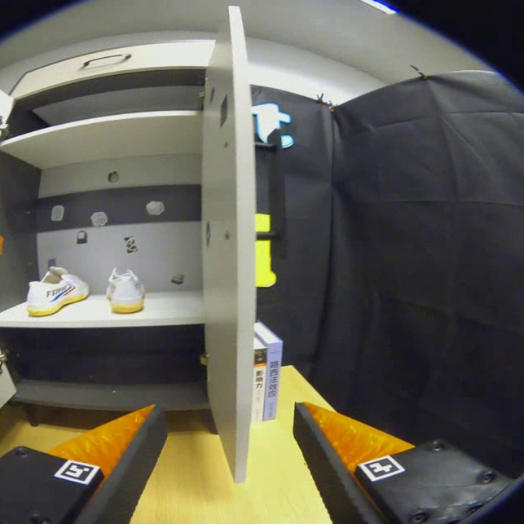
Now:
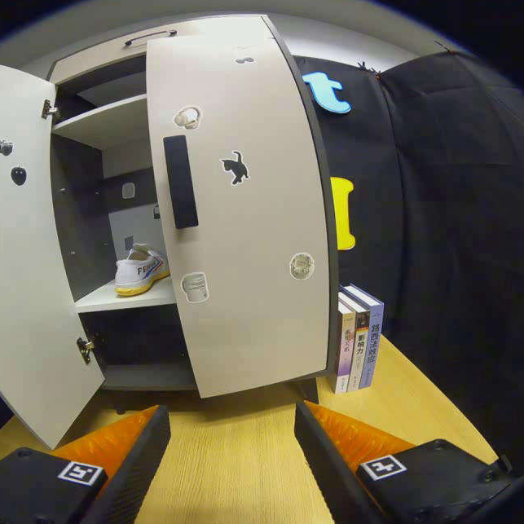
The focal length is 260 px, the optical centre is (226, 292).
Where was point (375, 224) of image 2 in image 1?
[299, 261]
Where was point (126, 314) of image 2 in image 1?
[42, 332]
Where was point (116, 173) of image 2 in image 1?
[50, 194]
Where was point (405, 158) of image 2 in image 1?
[340, 196]
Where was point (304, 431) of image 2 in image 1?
on the gripper
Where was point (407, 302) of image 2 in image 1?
[327, 338]
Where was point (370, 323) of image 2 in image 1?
[268, 359]
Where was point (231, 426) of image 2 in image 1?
hidden
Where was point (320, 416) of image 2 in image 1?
on the gripper
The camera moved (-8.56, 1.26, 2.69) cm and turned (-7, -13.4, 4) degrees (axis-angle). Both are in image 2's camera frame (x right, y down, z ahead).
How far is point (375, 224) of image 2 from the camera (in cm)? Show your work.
In image 1: (299, 261)
Lens distortion: too large to triangulate
Estimated depth ≈ 84.5 cm
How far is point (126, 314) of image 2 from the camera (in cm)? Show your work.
In image 1: (42, 332)
Lens distortion: too large to triangulate
Estimated depth ≈ 71.7 cm
